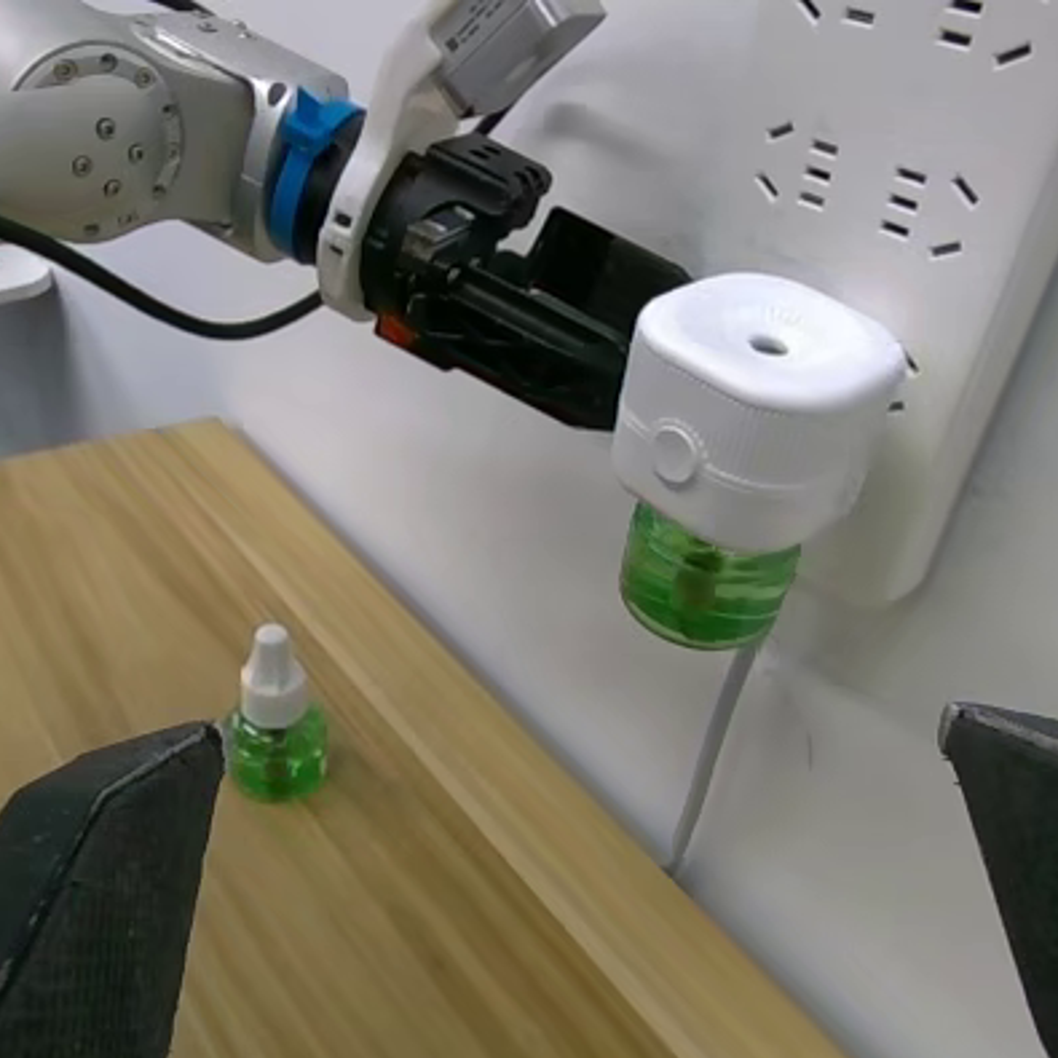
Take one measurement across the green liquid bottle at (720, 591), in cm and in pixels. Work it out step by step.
Real span ≈ 4.4 cm
Opposite edges: (625, 564), (779, 609)
Apparent span = √((779 − 625)² + (609 − 564)²) = 160 px
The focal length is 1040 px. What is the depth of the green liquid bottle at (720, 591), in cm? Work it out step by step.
Distance = focal length × real span / apparent span = 1040 × 4.4 / 160 = 28.6 cm
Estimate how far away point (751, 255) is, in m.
0.278
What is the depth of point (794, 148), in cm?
25.8
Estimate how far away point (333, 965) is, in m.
0.389
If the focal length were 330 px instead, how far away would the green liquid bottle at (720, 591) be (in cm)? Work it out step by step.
Distance = focal length × real span / apparent span = 330 × 4.4 / 160 = 9.1 cm
